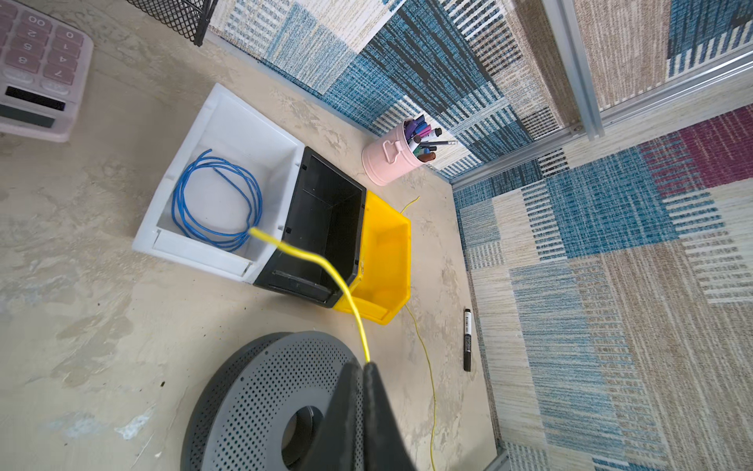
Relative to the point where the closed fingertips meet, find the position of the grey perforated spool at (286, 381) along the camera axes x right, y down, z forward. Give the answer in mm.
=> (-79, 102, 185)
